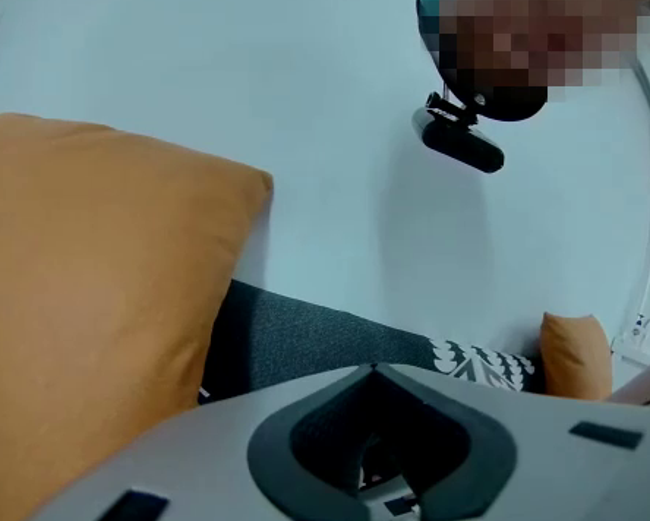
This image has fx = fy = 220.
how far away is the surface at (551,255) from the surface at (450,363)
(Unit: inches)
approximately 16.2 inches

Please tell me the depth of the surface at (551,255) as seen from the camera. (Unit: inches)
approximately 14.8 inches

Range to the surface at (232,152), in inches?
approximately 11.1 inches

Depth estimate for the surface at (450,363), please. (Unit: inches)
approximately 11.5 inches

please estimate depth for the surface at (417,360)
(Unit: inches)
approximately 11.3 inches

